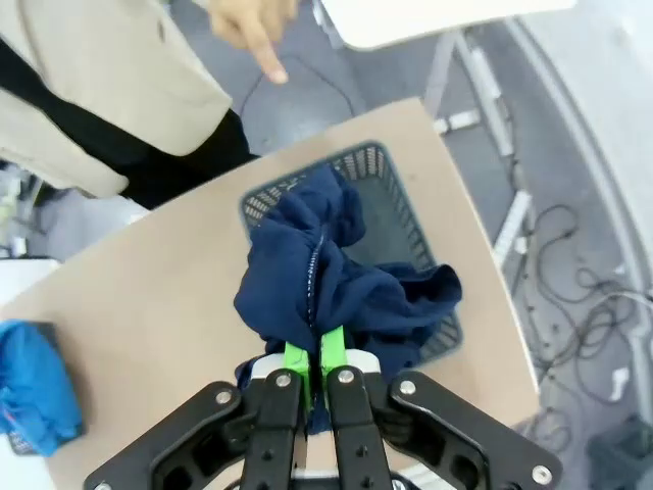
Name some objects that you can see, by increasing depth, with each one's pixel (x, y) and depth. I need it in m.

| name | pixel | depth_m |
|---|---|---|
| bright blue cloth | [38, 401] | 0.523 |
| gray plastic basket | [393, 233] | 0.591 |
| white table | [358, 25] | 0.647 |
| black cable | [580, 428] | 1.268 |
| black cable | [589, 339] | 1.309 |

